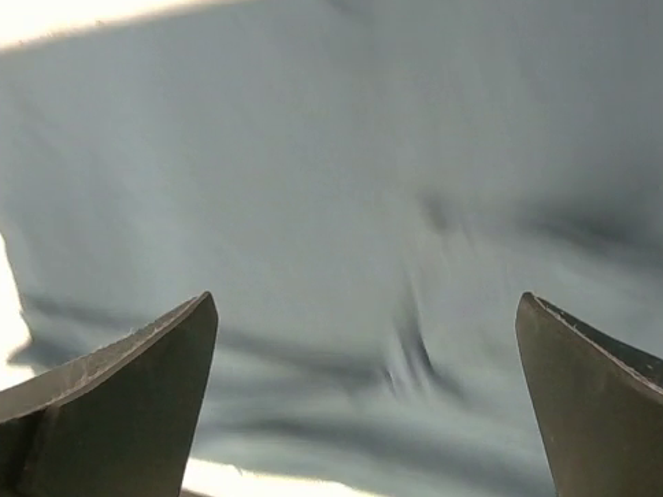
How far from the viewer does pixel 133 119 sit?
1.236 feet

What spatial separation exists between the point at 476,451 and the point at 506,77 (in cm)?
21.7

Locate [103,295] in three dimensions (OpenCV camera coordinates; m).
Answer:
(-0.187, 0.038, 0.455)

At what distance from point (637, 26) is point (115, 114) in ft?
1.076

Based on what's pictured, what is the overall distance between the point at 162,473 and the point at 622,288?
22.4cm

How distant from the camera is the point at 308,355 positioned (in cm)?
36.4

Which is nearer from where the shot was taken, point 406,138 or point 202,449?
point 406,138

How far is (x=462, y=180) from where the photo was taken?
0.898 ft

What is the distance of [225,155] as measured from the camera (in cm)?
34.5

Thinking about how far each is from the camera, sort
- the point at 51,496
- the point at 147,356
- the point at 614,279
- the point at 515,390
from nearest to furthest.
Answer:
the point at 51,496 → the point at 147,356 → the point at 614,279 → the point at 515,390

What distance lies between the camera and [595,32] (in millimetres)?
223

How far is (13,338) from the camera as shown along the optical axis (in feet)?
1.802

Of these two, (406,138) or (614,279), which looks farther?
(406,138)

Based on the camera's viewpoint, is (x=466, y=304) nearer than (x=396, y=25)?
No

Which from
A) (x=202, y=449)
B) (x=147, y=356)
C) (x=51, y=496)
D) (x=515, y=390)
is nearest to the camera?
(x=51, y=496)

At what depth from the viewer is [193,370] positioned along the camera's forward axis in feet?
0.442

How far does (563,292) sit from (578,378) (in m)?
0.175

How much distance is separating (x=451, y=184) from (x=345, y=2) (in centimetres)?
11.0

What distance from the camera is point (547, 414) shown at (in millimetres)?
123

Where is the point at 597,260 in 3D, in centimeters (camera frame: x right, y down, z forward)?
(13.0, 0.6, 25.2)

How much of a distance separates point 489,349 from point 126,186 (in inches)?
10.98

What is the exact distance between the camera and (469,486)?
0.332 m

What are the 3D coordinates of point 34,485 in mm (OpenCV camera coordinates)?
(-39, 31, 74)
